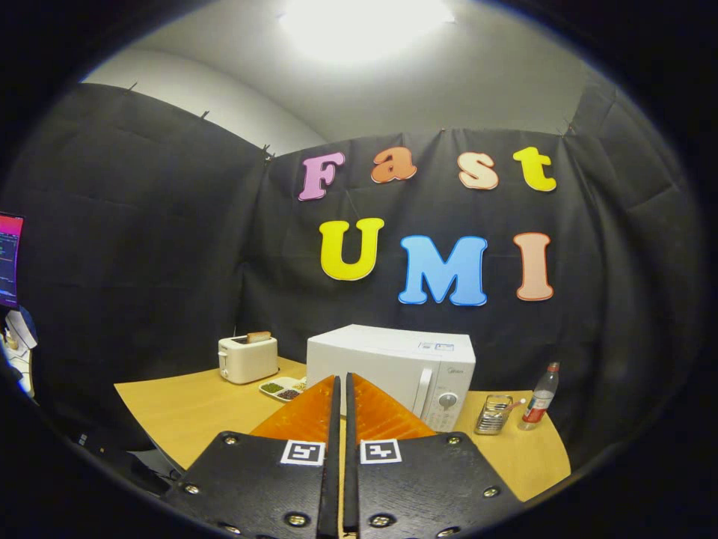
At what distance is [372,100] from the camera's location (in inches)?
76.14

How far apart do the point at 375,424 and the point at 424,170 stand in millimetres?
1175

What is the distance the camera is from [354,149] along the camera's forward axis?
47.92 inches

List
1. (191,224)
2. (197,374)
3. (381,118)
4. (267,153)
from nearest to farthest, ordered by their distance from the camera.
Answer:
(197,374), (191,224), (267,153), (381,118)

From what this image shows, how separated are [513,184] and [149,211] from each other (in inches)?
63.62

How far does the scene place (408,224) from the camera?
1.021m

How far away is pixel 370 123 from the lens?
229.5cm

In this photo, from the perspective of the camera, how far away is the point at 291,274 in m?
1.189

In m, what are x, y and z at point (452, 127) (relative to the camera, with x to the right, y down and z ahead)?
(0.506, -0.869, 1.028)

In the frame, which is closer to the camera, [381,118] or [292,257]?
[292,257]

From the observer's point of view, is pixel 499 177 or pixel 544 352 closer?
pixel 544 352

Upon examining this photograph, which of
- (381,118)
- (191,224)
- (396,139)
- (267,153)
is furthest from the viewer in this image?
(381,118)

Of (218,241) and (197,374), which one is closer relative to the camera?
(197,374)

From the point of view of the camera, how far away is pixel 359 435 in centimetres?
7.9

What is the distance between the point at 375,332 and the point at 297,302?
54.5 centimetres

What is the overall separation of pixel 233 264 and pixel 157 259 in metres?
0.440

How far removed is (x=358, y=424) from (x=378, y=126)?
117.04 inches

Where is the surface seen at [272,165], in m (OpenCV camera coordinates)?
(-0.558, -0.795, 1.409)

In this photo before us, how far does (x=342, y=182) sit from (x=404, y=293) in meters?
0.715

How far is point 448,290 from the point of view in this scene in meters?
0.911

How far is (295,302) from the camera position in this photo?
1152 mm

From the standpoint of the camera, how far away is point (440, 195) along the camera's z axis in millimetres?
991

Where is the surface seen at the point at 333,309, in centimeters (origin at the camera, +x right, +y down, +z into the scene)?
(-11.1, 20.4, 107.3)
